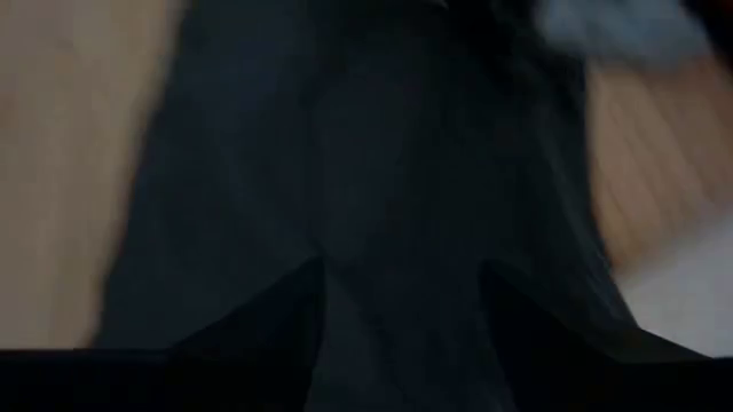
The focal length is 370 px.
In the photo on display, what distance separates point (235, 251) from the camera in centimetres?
23.6

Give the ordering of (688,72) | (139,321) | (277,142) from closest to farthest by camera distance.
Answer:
(139,321) → (277,142) → (688,72)

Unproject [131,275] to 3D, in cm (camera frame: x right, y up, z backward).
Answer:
(-14.2, -4.0, -22.0)

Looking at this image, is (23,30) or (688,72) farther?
(688,72)

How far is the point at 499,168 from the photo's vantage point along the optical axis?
11.24 inches

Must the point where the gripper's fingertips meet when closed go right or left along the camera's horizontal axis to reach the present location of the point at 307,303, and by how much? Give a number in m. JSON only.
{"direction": "left", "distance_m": 0.025}

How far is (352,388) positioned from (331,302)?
5.1 centimetres

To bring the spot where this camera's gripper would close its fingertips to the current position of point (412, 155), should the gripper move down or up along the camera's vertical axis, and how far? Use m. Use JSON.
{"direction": "up", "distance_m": 0.058}

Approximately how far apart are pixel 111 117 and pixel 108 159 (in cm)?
3.4

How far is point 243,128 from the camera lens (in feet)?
0.895

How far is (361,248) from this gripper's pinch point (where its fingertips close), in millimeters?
142

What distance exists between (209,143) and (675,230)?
0.365 m

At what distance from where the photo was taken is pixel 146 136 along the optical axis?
25.7 centimetres

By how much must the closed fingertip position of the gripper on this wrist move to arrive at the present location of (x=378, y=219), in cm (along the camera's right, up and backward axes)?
(-0.4, 1.1, -15.0)

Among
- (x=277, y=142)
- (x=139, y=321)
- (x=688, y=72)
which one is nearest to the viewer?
(x=139, y=321)

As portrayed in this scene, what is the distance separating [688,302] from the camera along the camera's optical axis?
9.33 inches

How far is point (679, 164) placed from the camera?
12.86 inches

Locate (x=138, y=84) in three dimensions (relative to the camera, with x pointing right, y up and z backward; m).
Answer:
(-0.170, 0.091, -0.272)

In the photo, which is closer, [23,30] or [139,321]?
[139,321]

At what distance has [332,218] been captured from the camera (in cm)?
25.6

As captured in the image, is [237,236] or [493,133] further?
[493,133]

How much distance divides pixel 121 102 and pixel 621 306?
0.367m

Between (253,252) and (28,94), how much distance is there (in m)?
0.195

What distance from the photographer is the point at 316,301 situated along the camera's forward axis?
9.7 cm

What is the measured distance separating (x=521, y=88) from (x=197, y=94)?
262 mm

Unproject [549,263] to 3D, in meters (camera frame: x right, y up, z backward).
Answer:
(0.125, -0.039, -0.260)

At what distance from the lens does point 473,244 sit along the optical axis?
26.0 centimetres
